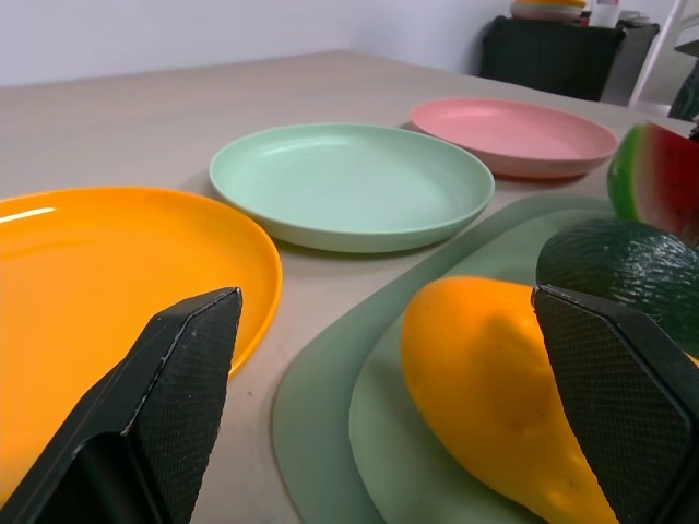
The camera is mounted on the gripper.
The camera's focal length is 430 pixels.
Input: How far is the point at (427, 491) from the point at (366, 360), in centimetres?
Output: around 5.4 cm
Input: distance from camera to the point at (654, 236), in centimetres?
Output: around 15.6 cm
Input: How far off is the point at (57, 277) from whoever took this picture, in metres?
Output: around 0.214 m
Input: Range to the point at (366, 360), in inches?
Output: around 6.5 in
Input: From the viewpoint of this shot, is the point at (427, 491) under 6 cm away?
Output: no
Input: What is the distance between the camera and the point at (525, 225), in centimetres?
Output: around 27.5 cm
